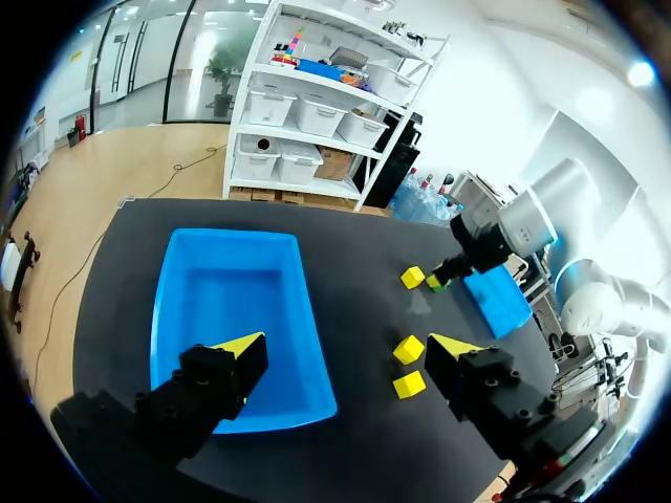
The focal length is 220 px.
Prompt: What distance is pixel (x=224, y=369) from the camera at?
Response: 6.1 centimetres.

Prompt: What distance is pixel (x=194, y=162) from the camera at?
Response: 146.5 centimetres.

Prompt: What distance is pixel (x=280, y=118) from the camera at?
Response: 114.6 centimetres.

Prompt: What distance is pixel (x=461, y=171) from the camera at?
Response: 243.2 centimetres.

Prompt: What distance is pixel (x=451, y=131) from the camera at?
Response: 197.0 centimetres.

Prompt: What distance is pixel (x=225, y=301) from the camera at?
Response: 25.7 centimetres.

